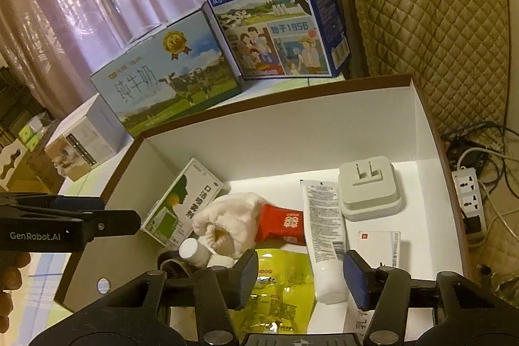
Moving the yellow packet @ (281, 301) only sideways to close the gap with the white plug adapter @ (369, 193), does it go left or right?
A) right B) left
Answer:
A
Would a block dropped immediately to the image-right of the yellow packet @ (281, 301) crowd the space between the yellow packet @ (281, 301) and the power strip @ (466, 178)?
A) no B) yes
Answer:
B
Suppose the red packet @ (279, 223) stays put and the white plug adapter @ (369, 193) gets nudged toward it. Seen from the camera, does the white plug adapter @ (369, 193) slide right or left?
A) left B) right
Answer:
A
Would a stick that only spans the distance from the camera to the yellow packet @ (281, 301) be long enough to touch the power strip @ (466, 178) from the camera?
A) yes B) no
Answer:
B
